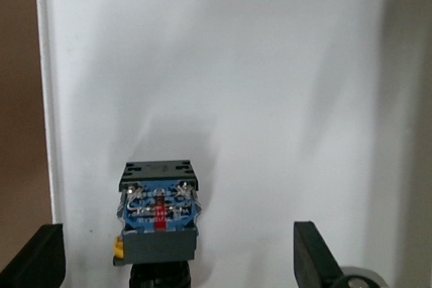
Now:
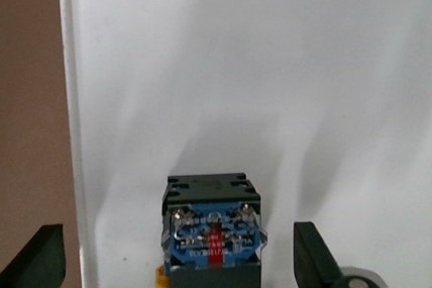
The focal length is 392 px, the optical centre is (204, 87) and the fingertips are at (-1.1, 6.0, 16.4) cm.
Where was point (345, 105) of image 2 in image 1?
[271, 104]
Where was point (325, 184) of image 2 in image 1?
[254, 168]
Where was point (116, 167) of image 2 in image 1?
[84, 154]
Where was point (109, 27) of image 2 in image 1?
[79, 41]
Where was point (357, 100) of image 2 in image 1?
[282, 100]
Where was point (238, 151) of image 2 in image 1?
[183, 142]
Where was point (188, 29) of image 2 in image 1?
[144, 44]
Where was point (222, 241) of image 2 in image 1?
[165, 211]
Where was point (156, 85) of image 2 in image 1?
[117, 88]
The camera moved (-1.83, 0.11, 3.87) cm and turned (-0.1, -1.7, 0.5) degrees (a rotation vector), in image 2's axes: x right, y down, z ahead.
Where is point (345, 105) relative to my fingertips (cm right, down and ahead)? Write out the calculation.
Same point in image 1: (271, 104)
Lens distortion: small
With the camera's turn undone = (271, 104) rotated by (0.1, 1.7, -0.5) degrees = (283, 103)
Shift in x = 283 - 345 = -62 px
Pixels from centre = 283 - 204 = 79 px
Depth = (focal length × move right - pixels from centre × move ahead) / shift = (392 × (-1.83) - 79 × 3.87) / (-62) = (-717.36 - 305.73) / (-62) = -1023.09 / (-62) = 16.5 cm
Right of the camera = (x - centre x) × depth / focal length = (345 - 204) × 16.5 / 392 = 5.9 cm
Down from the camera = (y - centre y) × depth / focal length = (105 - 87) × 16.5 / 392 = 0.8 cm
Offset = (right, down, depth) - fingertips = (5.9, 0.8, 16.5) - (-1.1, 6.0, 16.4) = (7.0, -5.2, 0.1) cm
Would closing now pinch that exact spot? no
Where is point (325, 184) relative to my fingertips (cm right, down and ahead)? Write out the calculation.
Same point in image 1: (254, 168)
Lens distortion: small
With the camera's turn undone = (254, 168) rotated by (0.1, 1.7, -0.5) degrees = (267, 167)
Shift in x = 267 - 325 = -58 px
Pixels from centre = 267 - 204 = 63 px
Depth = (focal length × move right - pixels from centre × move ahead) / shift = (392 × (-1.83) - 63 × 3.87) / (-58) = (-717.36 - 243.81) / (-58) = -961.17 / (-58) = 16.6 cm
Right of the camera = (x - centre x) × depth / focal length = (325 - 204) × 16.6 / 392 = 5.1 cm
Down from the camera = (y - centre y) × depth / focal length = (184 - 87) × 16.6 / 392 = 4.1 cm
Offset = (right, down, depth) - fingertips = (5.1, 4.1, 16.6) - (-1.1, 6.0, 16.4) = (6.2, -1.9, 0.2) cm
Would closing now pinch that exact spot? no
